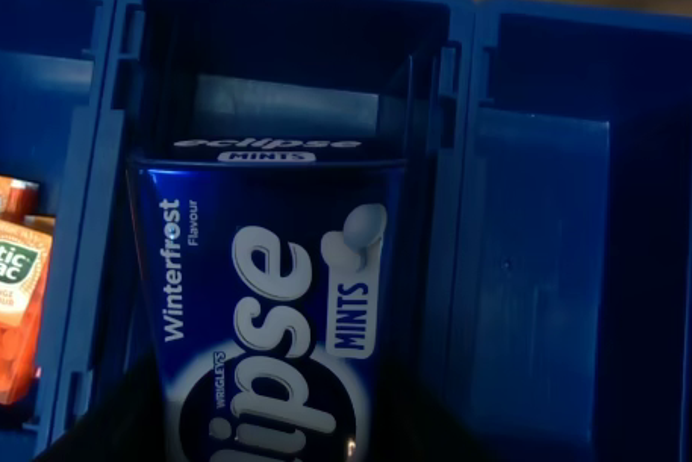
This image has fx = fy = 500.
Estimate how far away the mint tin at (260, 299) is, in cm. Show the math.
True size ≈ 3.1 cm
Edge pixels: (149, 299), (380, 299)
Size in pixels = 380 − 149 = 231 px
Depth = focal length × true size ÷ size in pixels = 500 × 3.1 ÷ 231 = 6.7 cm
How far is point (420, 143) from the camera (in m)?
0.154
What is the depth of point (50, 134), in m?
0.206
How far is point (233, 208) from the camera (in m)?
0.065
